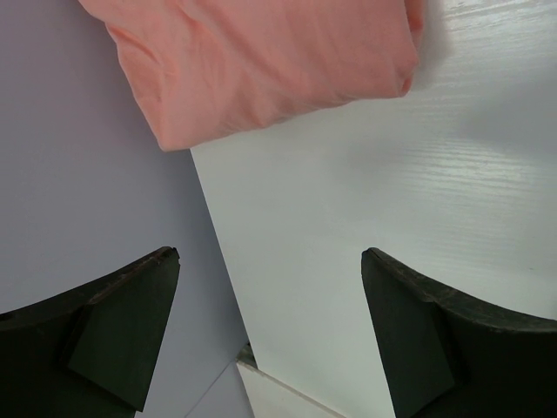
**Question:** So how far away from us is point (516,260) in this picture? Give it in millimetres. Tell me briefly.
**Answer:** Close to 193 mm.

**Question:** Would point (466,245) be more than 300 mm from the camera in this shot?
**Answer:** No.

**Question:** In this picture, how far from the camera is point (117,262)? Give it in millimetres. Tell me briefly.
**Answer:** Point (117,262) sits about 331 mm away.

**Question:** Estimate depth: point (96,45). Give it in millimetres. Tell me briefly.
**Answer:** Estimated at 285 mm.

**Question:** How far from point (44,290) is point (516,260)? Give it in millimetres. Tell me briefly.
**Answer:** Just about 350 mm.

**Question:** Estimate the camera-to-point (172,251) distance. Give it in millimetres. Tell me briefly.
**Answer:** Roughly 146 mm from the viewpoint.

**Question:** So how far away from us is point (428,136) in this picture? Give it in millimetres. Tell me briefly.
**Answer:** It's about 193 mm away.

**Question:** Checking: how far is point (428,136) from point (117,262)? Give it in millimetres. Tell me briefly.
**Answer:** Roughly 295 mm.

